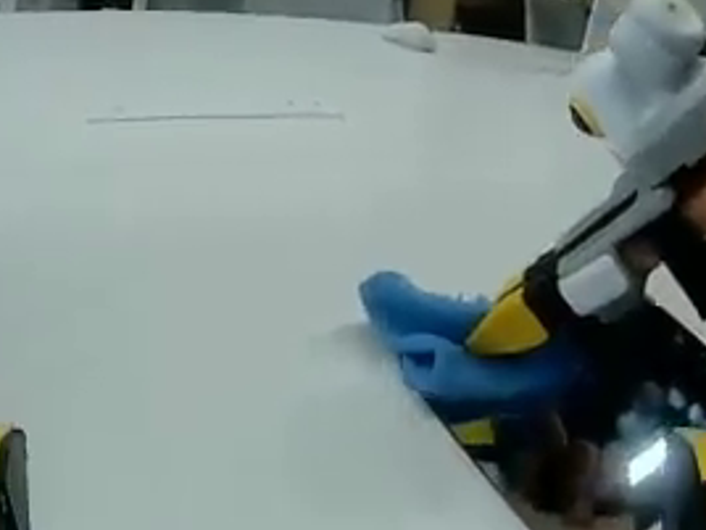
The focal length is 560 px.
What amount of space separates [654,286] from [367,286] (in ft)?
0.958

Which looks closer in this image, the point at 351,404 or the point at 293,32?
the point at 351,404

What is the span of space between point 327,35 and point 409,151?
66.1 cm

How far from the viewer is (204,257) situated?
1.236 ft

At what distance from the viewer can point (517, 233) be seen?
0.486 metres

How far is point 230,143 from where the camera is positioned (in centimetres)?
55.3

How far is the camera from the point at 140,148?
506 mm

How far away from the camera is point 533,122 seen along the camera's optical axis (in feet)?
2.691

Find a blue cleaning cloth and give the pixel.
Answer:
(420, 312)

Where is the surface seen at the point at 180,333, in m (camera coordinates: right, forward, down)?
(-0.099, 0.309, 0.040)

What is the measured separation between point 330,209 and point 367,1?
1439mm

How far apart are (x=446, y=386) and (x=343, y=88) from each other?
24.07 inches

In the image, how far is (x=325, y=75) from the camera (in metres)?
0.845

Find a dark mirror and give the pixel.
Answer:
[654, 412]

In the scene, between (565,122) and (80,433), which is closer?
(80,433)

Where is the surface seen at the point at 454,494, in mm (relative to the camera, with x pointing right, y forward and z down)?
(48, 247, 109)

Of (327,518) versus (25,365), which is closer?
(327,518)

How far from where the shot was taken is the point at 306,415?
277mm

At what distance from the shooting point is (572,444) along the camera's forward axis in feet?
0.911

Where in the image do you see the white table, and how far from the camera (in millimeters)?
(135, 222), 398 millimeters
